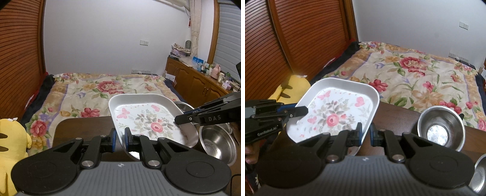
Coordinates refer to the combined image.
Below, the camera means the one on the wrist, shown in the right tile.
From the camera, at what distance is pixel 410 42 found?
5.270 feet

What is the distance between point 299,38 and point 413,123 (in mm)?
850

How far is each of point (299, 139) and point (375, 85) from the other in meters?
0.657

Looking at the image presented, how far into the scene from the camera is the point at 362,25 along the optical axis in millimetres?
1745

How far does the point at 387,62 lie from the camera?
3.117 ft

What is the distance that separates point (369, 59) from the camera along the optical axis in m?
0.984

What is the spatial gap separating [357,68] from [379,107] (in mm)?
660

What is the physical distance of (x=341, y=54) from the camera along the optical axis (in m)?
1.024

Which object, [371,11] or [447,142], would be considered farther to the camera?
[371,11]

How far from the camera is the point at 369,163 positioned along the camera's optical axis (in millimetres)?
53

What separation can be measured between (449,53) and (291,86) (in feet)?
6.978

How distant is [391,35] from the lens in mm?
1671

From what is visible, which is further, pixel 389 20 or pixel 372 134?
pixel 389 20

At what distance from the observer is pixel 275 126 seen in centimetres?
11.7

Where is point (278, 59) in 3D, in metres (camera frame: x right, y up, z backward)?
(-0.593, 0.267, -0.543)

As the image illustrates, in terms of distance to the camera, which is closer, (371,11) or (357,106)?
(357,106)

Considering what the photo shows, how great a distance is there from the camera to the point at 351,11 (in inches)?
59.03

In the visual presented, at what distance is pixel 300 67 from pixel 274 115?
2.395 ft

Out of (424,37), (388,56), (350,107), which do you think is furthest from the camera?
(424,37)

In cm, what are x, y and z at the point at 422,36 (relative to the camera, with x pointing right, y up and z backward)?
(91.1, 100.5, -142.2)

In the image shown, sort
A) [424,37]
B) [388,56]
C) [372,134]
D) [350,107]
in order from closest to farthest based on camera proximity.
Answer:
[372,134] → [350,107] → [388,56] → [424,37]

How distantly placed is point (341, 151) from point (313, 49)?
91.9 centimetres

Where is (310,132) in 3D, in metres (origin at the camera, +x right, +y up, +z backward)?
(-0.089, -0.054, -0.158)
